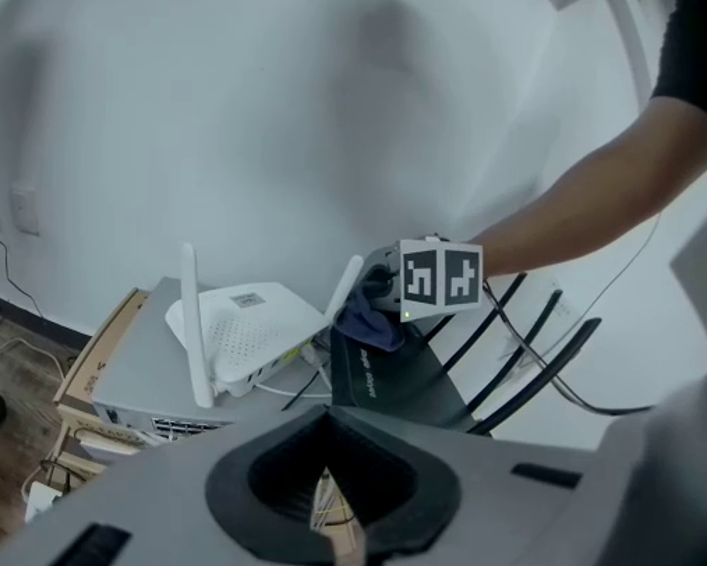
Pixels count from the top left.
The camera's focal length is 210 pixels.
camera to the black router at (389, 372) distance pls I'd say 22.7 cm.
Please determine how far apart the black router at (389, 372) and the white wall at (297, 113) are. Approximately 37.2 cm.
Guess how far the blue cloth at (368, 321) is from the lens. Roughly 28.9 cm.
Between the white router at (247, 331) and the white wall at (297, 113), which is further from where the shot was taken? The white wall sits farther back.
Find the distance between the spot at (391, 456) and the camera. Close to 5.9 cm.
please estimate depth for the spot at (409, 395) Around 20.7 cm.
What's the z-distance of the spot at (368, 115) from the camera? About 28.9 cm from the camera.
